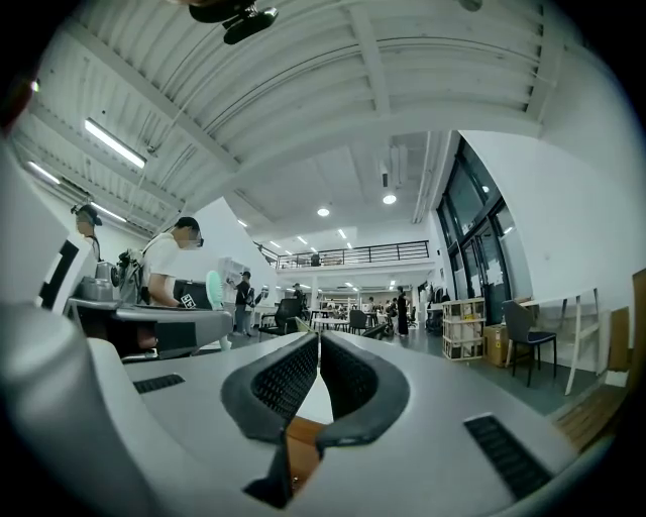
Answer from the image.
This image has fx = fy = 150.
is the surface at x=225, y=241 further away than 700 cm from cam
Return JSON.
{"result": false}
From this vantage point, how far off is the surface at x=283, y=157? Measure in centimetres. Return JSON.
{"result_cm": 143.4}
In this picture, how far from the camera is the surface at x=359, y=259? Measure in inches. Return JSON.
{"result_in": 259.9}
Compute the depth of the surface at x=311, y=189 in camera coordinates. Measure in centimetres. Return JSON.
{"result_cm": 603.9}
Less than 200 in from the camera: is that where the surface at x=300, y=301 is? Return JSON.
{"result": true}
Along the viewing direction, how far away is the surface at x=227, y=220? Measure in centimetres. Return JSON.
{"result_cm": 375.5}
